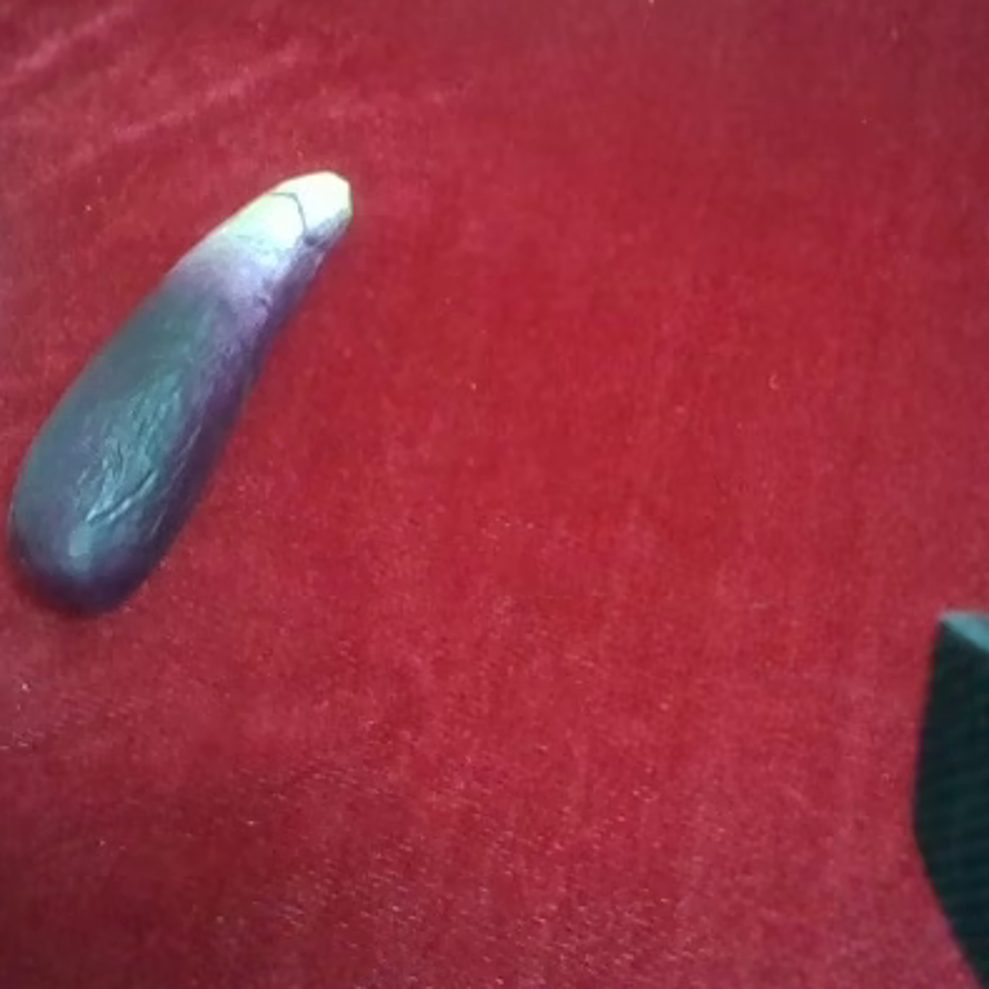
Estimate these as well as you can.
The eggplant located at column 163, row 399 is roughly 3.9 centimeters across.
The image puts the eggplant located at column 163, row 399 at a depth of 39.6 centimeters.
